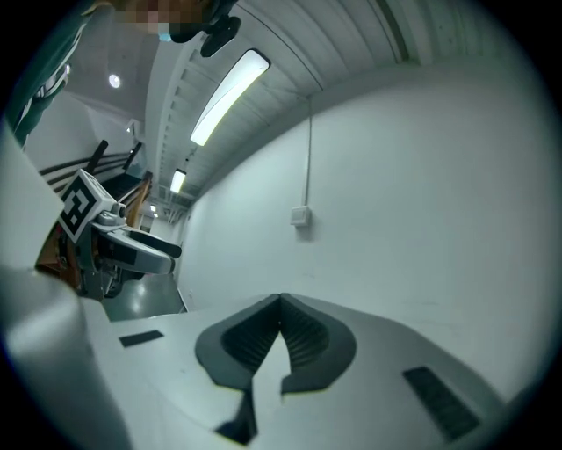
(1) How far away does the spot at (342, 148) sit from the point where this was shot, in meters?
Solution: about 0.587 m
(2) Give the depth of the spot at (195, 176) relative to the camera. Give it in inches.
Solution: about 102.5 in
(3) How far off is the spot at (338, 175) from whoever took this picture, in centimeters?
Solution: about 57.2 cm
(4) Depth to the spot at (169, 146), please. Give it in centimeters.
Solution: about 167.4 cm
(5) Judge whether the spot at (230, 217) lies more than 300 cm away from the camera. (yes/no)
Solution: no
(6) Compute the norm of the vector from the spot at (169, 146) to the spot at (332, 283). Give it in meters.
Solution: about 2.953 m
